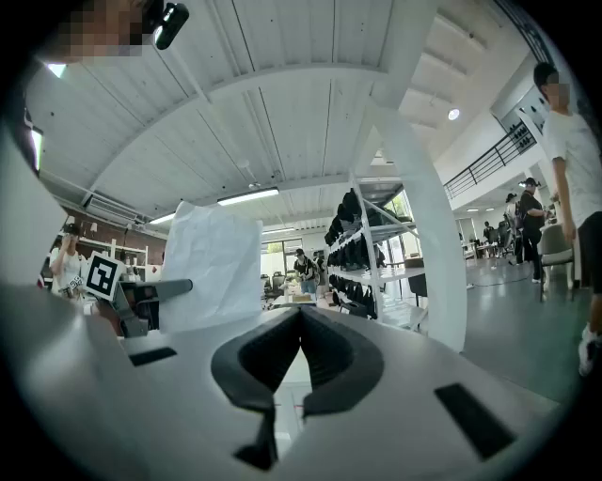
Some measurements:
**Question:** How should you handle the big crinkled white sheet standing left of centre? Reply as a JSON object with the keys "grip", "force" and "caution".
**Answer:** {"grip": "pinch it near an edge", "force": "light", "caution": "move slowly so it doesn't tear or crease further"}

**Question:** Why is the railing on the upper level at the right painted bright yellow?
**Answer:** The railing on the upper level isn't yellow; it's dark, close to black.

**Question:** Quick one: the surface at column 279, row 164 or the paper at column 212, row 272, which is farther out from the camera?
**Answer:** surface at column 279, row 164

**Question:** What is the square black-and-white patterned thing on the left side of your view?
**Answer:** A fiducial marker tag

